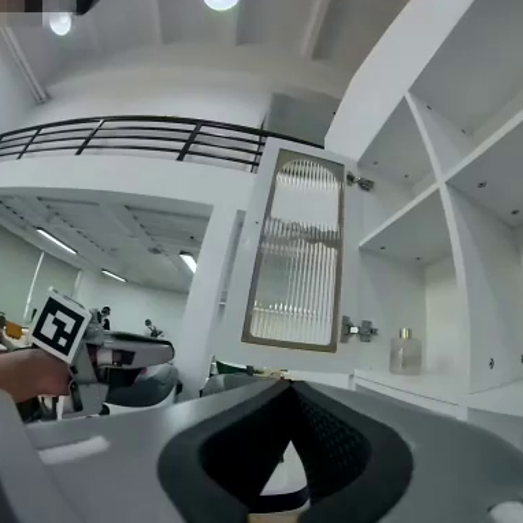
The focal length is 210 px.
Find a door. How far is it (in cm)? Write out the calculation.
Location: (295, 251)
Endpoints: (236, 249), (357, 266)
Size in pixels = √((357 − 236)² + (266 − 249)²) = 122 px
Actual size ≈ 29.5 cm
Depth = focal length × actual size ÷ size in pixels = 210 × 29.5 ÷ 122 = 50.8 cm
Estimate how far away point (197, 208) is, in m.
1.69
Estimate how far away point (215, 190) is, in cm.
163.8
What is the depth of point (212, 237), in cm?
156.0
